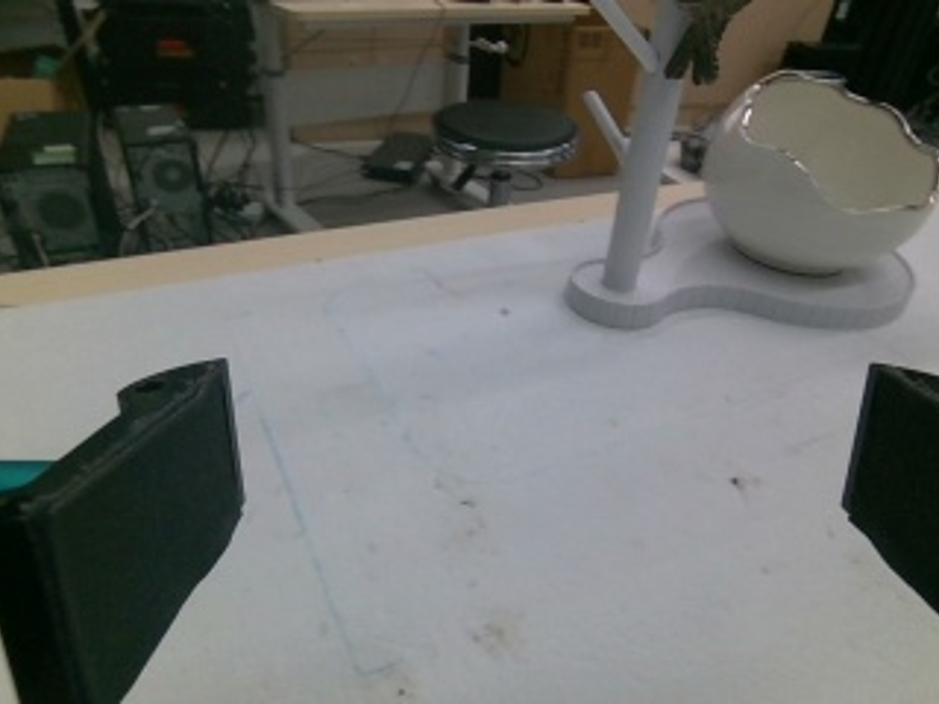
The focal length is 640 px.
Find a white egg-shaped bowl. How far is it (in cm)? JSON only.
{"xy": [855, 186], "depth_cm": 42.1}
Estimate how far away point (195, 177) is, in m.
1.503
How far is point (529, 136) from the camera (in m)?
1.279
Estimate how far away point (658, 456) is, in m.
0.278
